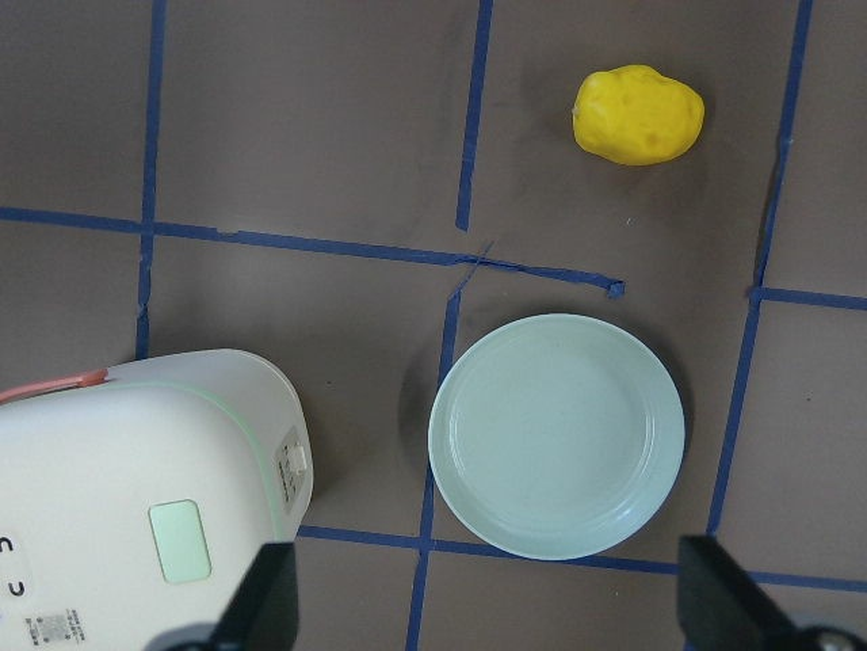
Query: Compared with the jaws, is the button at (176, 522) on the left or the right?
Result: Left.
Query: With 13 in more along my pointing direction, would I still be short of the button at (176, 522)? (Y/N)
Result: N.
